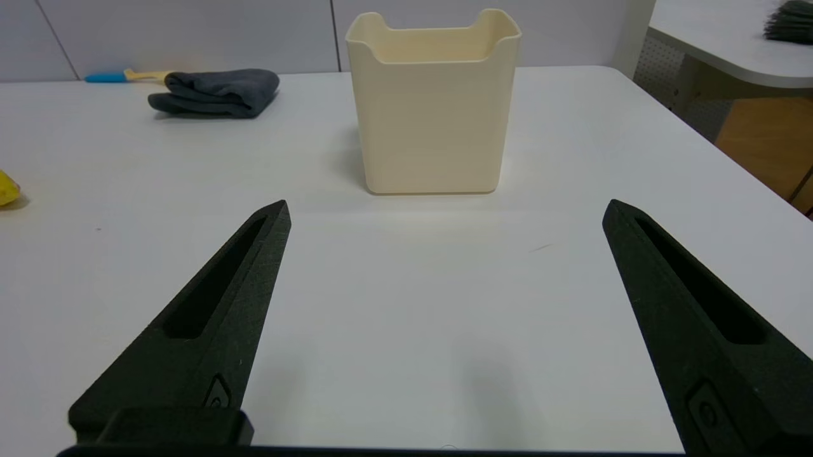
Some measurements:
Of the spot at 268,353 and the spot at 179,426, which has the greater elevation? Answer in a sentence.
It's the spot at 179,426.
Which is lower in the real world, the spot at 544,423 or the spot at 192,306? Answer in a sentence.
The spot at 544,423 is lower.
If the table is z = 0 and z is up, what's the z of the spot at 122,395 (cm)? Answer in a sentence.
Its height is 13.2 centimeters.
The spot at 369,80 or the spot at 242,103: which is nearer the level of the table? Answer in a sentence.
It's the spot at 242,103.
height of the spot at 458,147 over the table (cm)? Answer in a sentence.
It's 4.7 centimeters up.
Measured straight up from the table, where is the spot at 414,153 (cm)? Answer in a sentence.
It's 4.2 centimeters up.
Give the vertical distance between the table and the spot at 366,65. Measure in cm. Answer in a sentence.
Its height is 11.0 centimeters.
